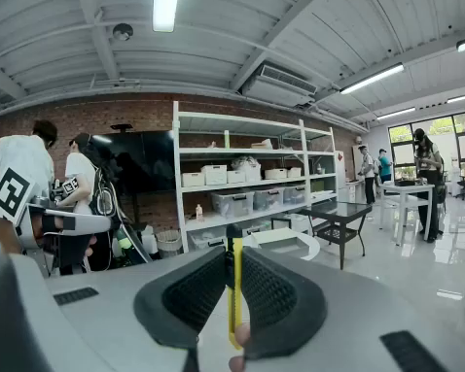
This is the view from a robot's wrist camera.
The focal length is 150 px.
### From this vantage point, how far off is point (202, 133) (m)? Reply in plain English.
It's roughly 2.21 meters from the lens.

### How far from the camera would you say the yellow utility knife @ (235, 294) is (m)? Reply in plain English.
Depth: 0.10 meters.

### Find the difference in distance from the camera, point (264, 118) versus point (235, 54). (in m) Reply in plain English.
Just about 0.98 meters.

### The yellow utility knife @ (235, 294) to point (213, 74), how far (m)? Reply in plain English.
Just about 2.89 meters.

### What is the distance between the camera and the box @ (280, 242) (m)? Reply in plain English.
That's 0.78 meters.

